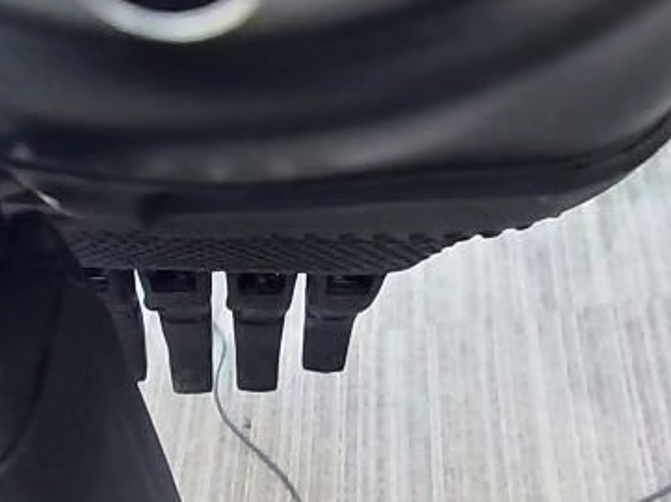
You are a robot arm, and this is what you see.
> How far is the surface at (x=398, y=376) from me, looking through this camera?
The surface at (x=398, y=376) sits about 72.4 cm away.
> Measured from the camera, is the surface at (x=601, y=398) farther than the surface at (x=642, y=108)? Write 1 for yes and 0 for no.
1
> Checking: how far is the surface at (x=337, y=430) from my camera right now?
I'd estimate 70.2 cm.
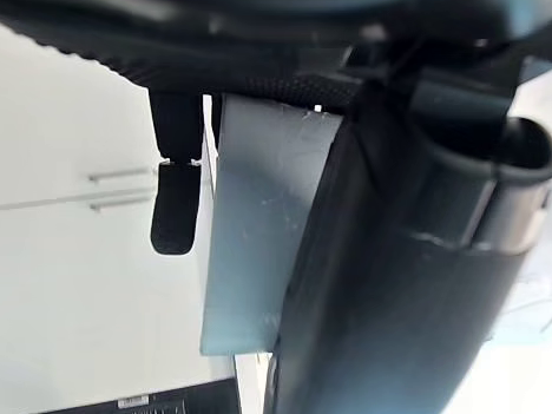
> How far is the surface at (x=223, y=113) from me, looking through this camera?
The surface at (x=223, y=113) sits about 8.9 cm away.
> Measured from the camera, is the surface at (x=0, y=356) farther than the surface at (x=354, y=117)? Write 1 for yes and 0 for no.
1
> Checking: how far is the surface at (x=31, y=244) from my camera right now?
I'd estimate 81.3 cm.
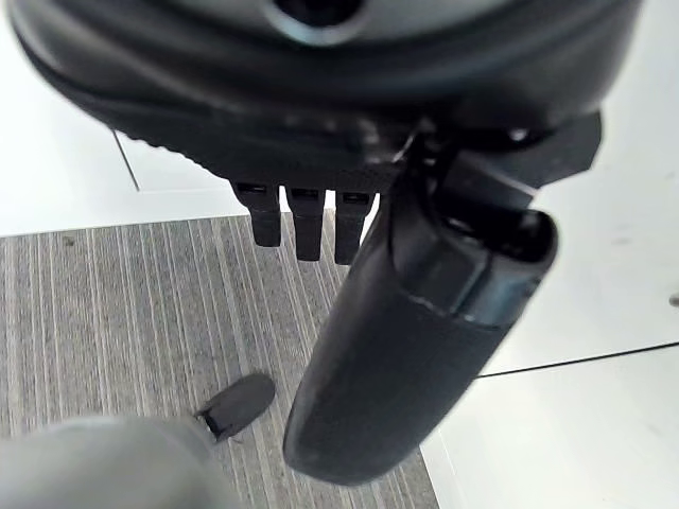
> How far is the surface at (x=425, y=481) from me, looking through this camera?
The surface at (x=425, y=481) sits about 62.5 cm away.
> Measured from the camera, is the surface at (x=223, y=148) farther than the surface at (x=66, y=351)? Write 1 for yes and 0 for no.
0
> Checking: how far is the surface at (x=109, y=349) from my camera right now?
I'd estimate 54.4 cm.
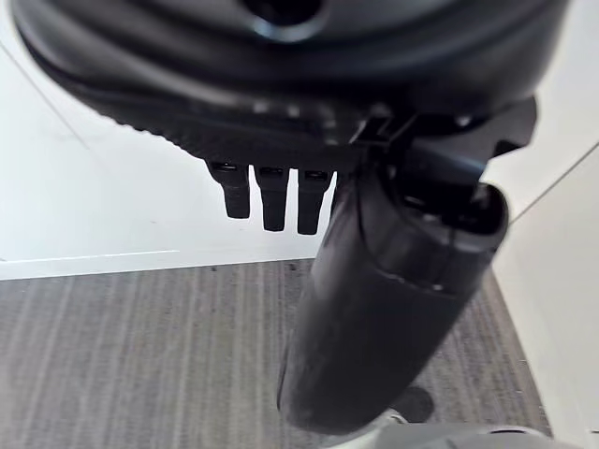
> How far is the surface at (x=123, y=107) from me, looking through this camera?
The surface at (x=123, y=107) sits about 5.7 cm away.
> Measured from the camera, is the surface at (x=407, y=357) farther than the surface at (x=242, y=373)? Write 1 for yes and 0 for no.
0
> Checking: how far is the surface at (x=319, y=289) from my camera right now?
I'd estimate 7.5 cm.
